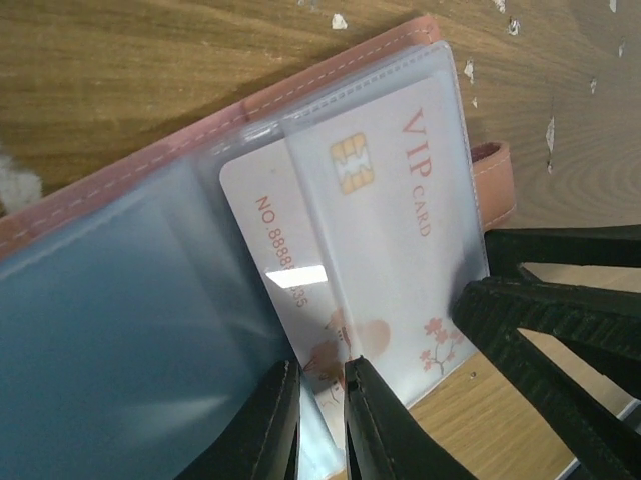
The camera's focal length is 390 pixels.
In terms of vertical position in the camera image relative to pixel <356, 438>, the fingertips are further up.
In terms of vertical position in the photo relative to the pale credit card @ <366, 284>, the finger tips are further down.
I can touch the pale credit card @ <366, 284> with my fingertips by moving 1 centimeter right, 2 centimeters up and 1 centimeter forward.
